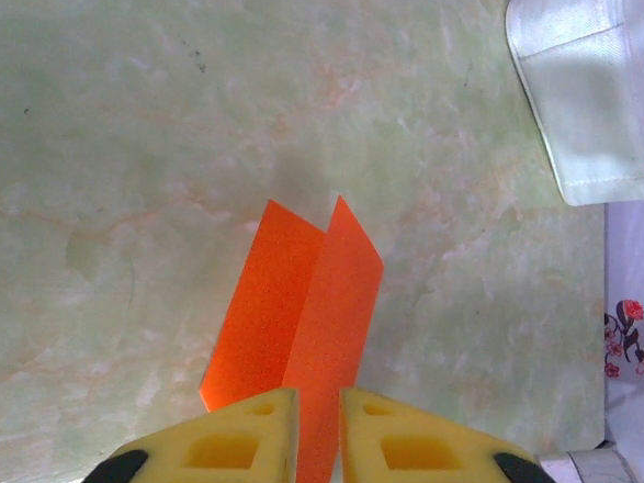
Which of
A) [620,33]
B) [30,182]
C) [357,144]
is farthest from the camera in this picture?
[620,33]

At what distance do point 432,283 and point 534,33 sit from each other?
261mm

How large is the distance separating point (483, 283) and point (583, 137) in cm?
19.7

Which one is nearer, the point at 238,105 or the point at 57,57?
the point at 57,57

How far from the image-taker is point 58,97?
0.166 meters

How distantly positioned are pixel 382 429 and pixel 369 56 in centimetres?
26.5

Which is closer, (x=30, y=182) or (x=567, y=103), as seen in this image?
(x=30, y=182)

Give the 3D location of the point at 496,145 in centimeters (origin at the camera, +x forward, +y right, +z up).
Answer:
(40.2, 16.1, 8.9)

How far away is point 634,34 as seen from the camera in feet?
1.214

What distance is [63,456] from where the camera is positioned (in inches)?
6.42

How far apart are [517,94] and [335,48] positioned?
0.826ft

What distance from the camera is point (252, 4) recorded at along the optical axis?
226mm

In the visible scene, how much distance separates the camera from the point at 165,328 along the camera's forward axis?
0.192m

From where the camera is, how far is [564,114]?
0.434 m

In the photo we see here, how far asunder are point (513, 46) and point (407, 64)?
0.171 metres

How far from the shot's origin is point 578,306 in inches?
21.15

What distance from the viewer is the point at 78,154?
170mm

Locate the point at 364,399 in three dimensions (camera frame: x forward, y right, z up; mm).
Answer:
(83, 8, -30)

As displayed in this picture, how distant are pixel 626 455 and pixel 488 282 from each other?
456 mm

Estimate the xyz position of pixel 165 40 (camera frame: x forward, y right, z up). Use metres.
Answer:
(0.195, -0.071, 0.091)

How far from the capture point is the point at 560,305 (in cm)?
49.7

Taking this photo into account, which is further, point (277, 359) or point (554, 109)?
point (554, 109)

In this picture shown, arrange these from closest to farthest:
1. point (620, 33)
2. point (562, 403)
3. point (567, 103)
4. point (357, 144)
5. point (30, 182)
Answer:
1. point (30, 182)
2. point (357, 144)
3. point (620, 33)
4. point (567, 103)
5. point (562, 403)
